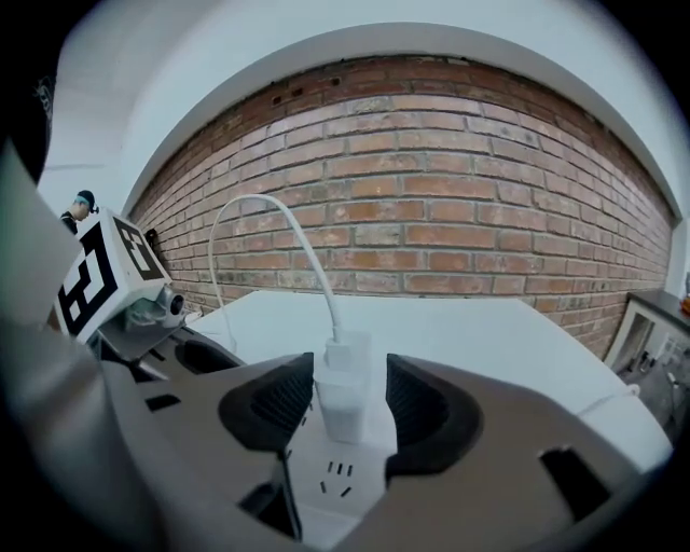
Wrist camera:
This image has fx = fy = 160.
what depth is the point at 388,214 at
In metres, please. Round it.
Looks like 0.37 metres.
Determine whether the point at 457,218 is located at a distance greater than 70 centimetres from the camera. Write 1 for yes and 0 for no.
0
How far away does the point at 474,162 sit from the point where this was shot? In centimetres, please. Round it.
I'd estimate 29 centimetres.
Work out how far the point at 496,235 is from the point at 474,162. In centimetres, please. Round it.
Close to 19 centimetres.
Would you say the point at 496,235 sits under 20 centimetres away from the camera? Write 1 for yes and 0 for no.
0
